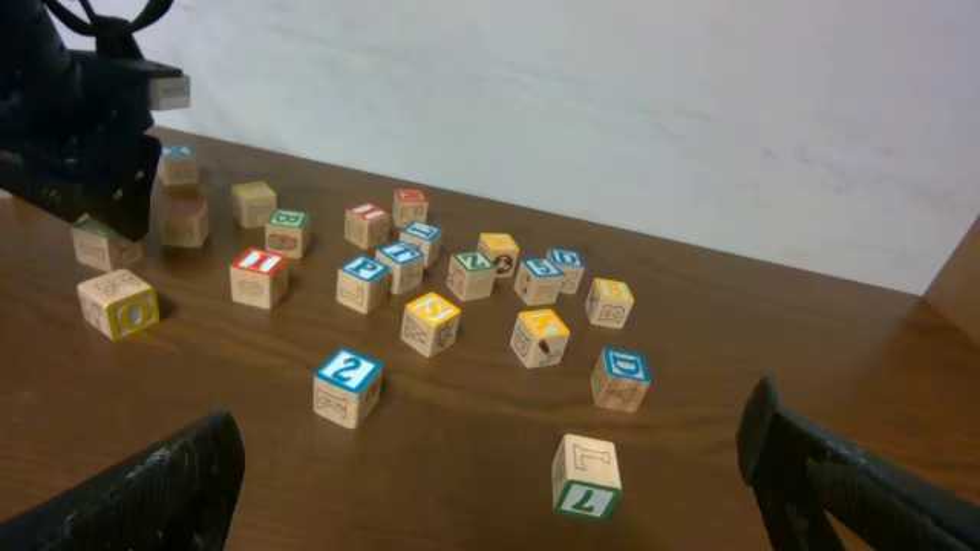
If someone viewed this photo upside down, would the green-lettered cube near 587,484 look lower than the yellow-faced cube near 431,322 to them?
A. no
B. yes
A.
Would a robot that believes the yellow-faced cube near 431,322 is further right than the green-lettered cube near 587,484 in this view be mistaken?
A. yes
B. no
A.
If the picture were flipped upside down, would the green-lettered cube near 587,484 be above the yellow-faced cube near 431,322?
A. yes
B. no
A.
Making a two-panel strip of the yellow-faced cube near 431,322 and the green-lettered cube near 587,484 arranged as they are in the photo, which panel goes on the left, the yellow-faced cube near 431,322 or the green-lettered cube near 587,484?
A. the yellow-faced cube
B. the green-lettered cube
A.
